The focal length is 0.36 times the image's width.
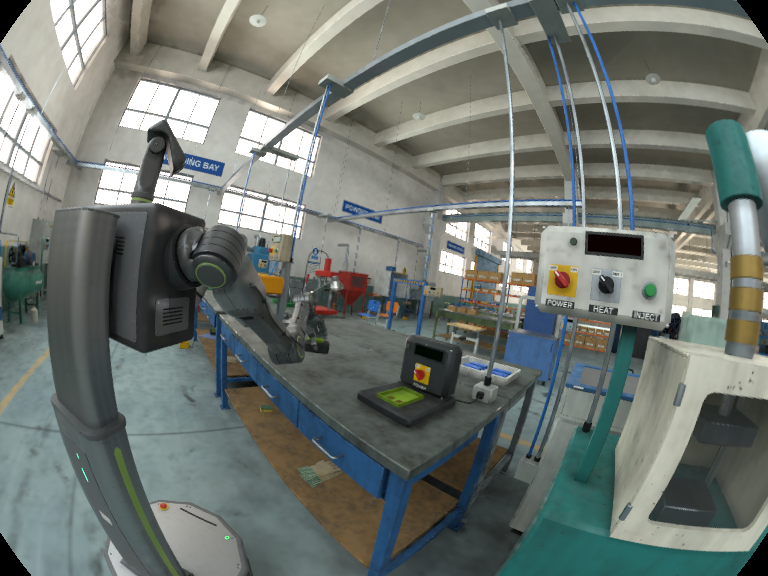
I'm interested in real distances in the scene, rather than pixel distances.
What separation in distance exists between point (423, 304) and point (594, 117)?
764.4 cm

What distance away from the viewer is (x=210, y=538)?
570mm

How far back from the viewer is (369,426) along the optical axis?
775mm

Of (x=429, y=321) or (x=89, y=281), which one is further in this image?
(x=429, y=321)

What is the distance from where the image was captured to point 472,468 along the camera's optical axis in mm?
1093

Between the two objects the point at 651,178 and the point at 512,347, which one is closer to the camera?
the point at 512,347

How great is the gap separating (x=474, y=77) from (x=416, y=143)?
4.59 metres

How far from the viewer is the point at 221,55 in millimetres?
4752

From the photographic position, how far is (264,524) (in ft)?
3.06

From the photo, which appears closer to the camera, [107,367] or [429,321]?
[107,367]

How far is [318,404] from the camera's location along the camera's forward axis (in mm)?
870

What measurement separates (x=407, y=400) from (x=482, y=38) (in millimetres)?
6727

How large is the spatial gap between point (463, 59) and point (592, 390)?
6.63 metres

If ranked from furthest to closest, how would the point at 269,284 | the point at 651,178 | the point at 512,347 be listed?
the point at 651,178
the point at 512,347
the point at 269,284

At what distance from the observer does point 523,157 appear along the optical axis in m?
9.12

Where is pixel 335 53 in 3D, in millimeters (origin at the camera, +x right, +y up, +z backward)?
(-1259, 6086, -5215)

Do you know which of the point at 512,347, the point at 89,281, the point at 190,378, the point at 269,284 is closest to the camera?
the point at 89,281

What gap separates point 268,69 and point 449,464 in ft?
30.99

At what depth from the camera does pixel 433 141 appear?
376.26 inches

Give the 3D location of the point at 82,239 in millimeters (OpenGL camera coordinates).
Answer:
(-516, 83, -257)

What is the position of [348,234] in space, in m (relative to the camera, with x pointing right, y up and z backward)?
(-1.294, 1.950, -9.817)

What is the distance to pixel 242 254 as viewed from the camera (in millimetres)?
517

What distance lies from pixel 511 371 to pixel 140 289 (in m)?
1.72
